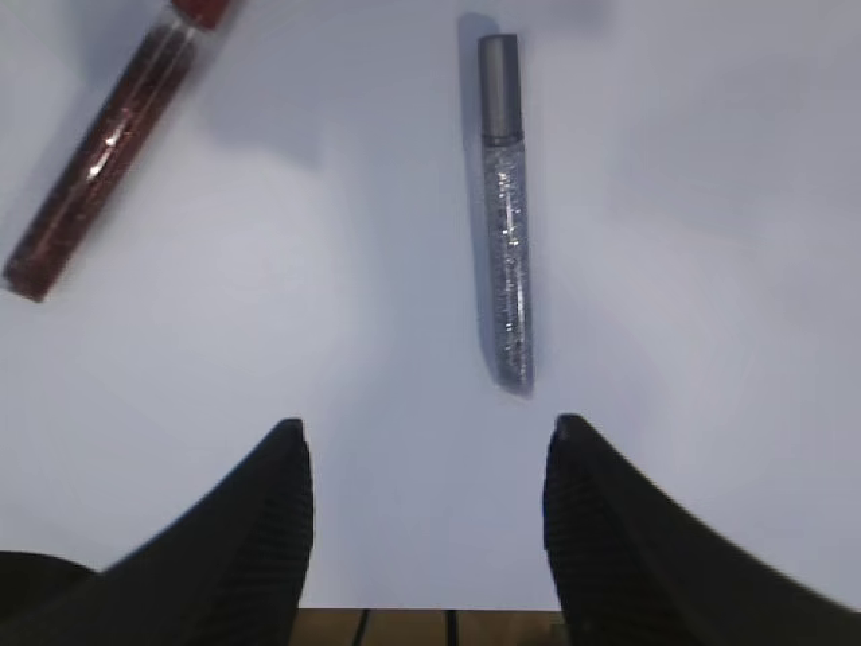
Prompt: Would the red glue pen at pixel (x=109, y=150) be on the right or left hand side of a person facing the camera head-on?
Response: right

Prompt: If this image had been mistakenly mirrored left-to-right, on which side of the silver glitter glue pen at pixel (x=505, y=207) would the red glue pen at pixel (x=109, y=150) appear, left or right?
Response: right

